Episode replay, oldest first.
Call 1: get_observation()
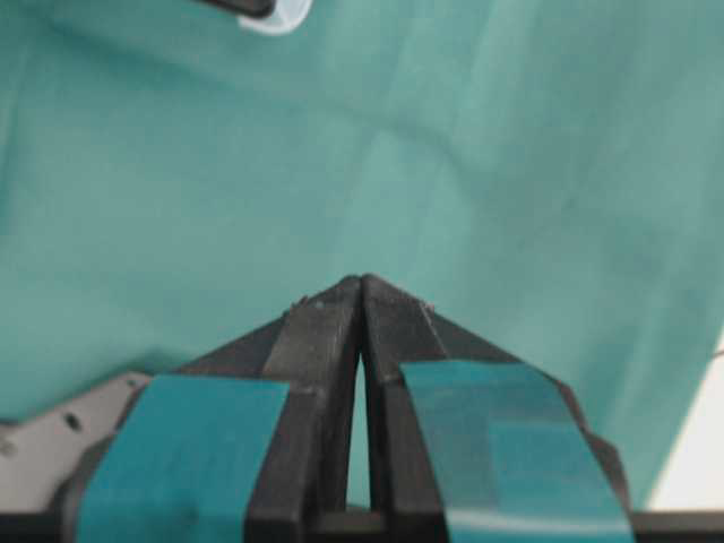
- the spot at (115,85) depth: 41.1 cm
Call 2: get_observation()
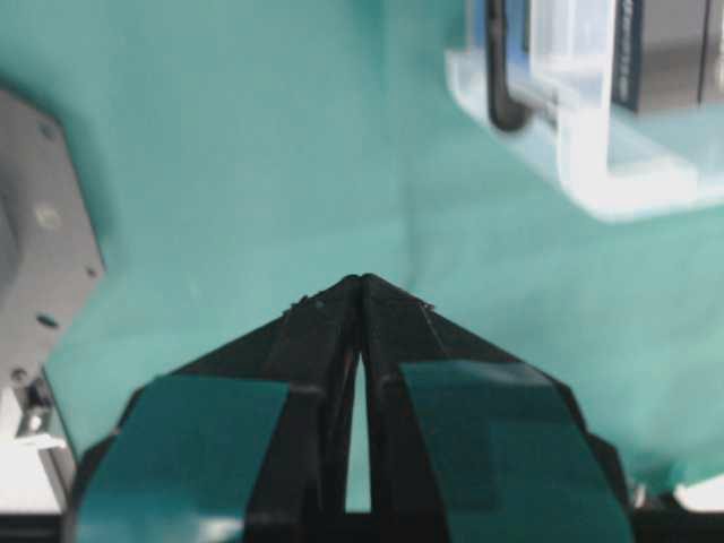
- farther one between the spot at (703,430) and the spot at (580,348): the spot at (580,348)
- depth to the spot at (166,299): 44.0 cm
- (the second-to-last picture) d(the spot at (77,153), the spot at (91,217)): 3.8 cm
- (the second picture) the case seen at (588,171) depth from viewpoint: 27.9 cm
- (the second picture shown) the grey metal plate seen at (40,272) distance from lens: 40.6 cm
